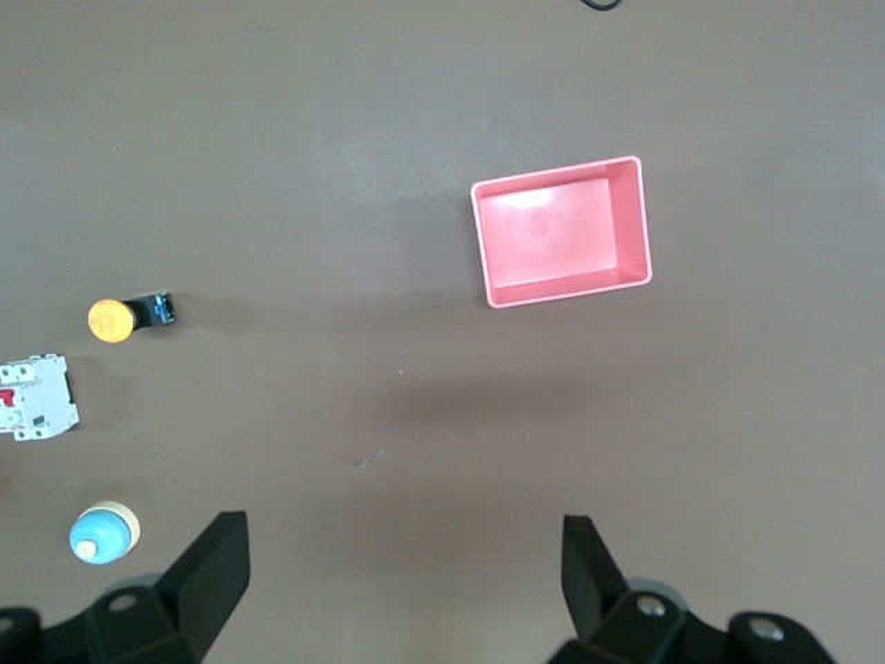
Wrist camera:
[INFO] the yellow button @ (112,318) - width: 3.9 cm
